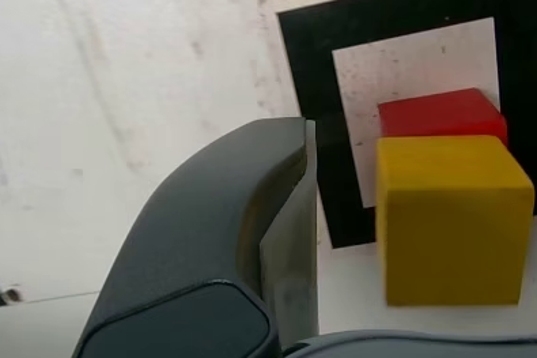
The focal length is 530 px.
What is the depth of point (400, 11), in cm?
20.1
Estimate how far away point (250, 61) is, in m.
0.21
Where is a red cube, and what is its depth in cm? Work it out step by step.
Pixel: (465, 112)
Endpoints: (379, 109), (503, 117)
Apparent size = √((503 - 379)² + (117 - 109)²) = 124 px
Actual size ≈ 4.7 cm
Depth = focal length · actual size / apparent size = 530 · 4.7 / 124 = 20.1 cm
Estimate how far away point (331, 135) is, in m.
0.23
